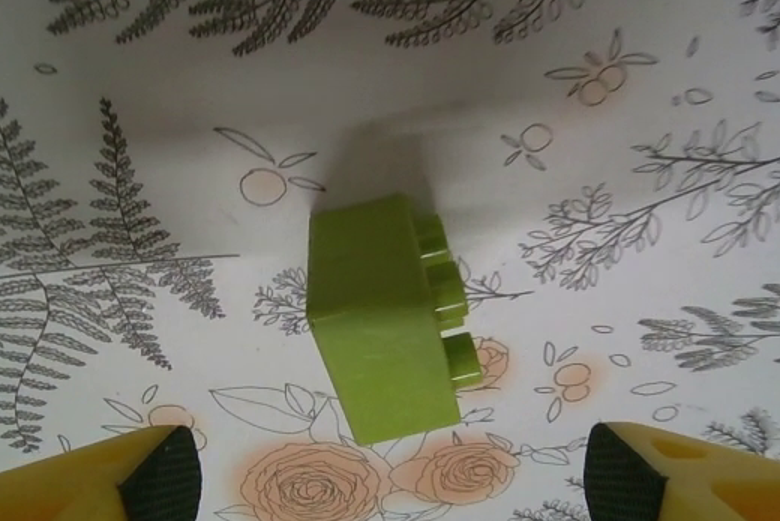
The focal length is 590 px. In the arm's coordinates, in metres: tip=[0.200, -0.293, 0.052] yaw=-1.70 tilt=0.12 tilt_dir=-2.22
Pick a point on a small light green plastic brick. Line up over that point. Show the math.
Small light green plastic brick: at (377, 319)
Spot straight below the gripper: (386, 418)
Gap right in the picture: about -0.001 m
Gap up in the picture: about 0.022 m
Picture right, in the arm's axes = (cos(yaw), sin(yaw)) = (cos(-1.70), sin(-1.70)) = (-0.129, -0.992)
Picture up, in the arm's axes = (-sin(yaw), cos(yaw)) = (0.992, -0.129)
Move = gap right * picture right + gap up * picture up = -0.001 * (-0.129, -0.992) + 0.022 * (0.992, -0.129) = (0.022, -0.002) m
New position = tip + move = (0.200, -0.293) + (0.022, -0.002) = (0.222, -0.295) m
Distance to move = sqrt(0.022^2 + (-0.002)^2) = 0.022 m
Lined up before moving (within 0.02 m)? 0.022 >= 0.02, so no
